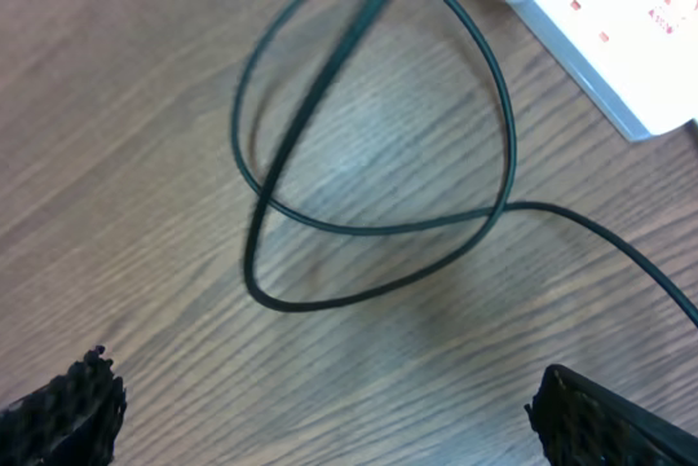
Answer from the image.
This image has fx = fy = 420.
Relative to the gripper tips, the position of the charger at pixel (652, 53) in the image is higher.
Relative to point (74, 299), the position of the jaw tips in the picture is lower.
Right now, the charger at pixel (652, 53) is 9 in from the gripper tips.
